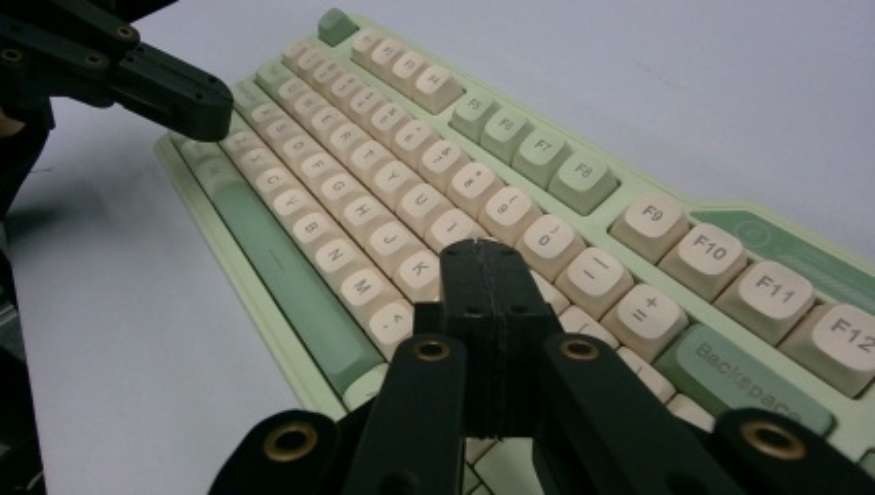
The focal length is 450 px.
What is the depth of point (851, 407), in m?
0.111
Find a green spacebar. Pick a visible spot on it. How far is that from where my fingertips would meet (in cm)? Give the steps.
Where the fingertips would meet: pixel (472, 273), depth ~ 11.2 cm
Green spacebar: pixel (341, 349), depth ~ 14.7 cm
Ahead = object depth - fingertip depth = 14.7 - 11.2 = 3.5 cm
Right of the fingertips ~ -4.0 cm
Down from the fingertips ~ 2.7 cm
Straight-line distance = sqrt(ahead**2 + right**2 + down**2) = sqrt(3.5**2 + (-4.0)**2 + 2.7**2) = 6.0 cm
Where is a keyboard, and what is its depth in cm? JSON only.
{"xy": [380, 161], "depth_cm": 19.0}
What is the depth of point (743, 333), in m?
0.124
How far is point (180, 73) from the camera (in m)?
0.178
